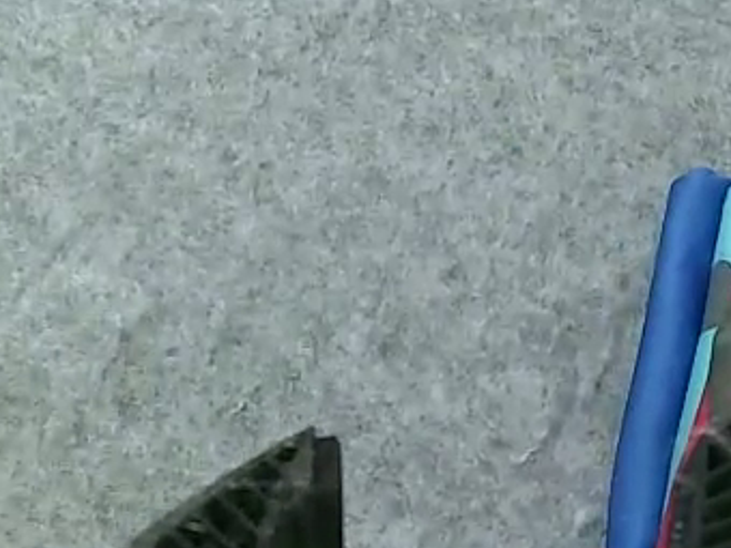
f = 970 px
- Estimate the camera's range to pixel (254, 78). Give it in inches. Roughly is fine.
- I'd estimate 12 inches.
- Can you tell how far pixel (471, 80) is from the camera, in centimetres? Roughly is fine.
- It's 30 centimetres away.
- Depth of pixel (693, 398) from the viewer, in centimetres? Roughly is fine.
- The depth is 26 centimetres.
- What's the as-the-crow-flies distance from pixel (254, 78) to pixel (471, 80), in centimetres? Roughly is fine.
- It's about 7 centimetres.
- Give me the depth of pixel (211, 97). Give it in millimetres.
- I'd estimate 298 millimetres.
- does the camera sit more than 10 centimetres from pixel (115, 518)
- yes
